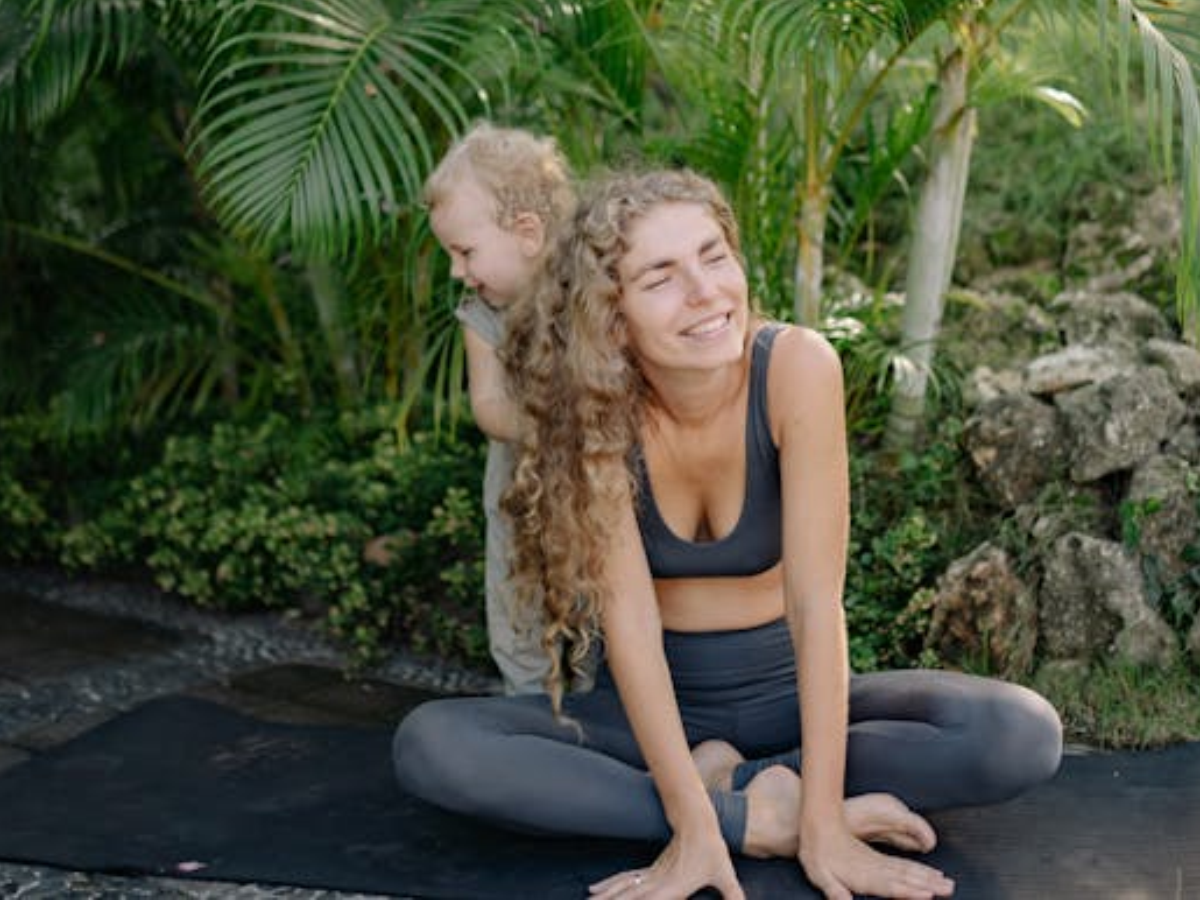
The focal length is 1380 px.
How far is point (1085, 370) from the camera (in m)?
3.91
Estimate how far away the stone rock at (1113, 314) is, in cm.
427.3
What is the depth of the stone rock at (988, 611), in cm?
345.1
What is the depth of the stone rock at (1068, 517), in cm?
362.1
